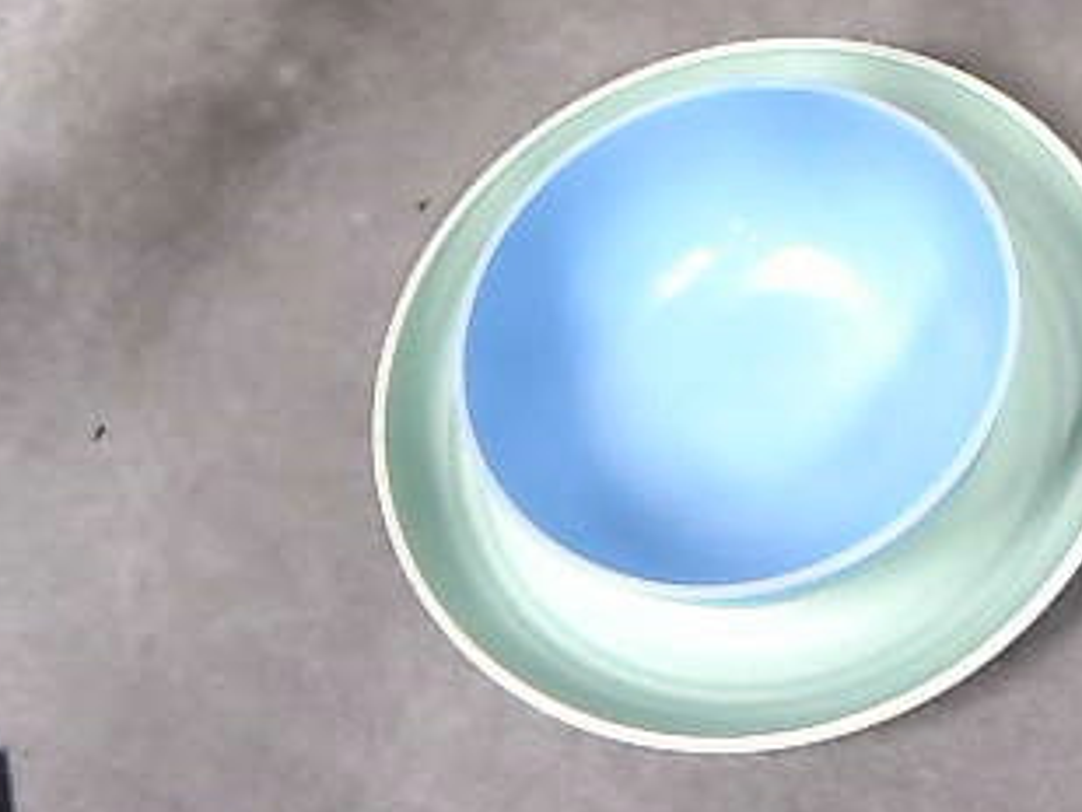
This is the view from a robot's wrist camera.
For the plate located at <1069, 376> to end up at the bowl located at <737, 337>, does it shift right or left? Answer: left
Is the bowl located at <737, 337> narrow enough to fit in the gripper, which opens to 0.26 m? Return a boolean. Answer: true
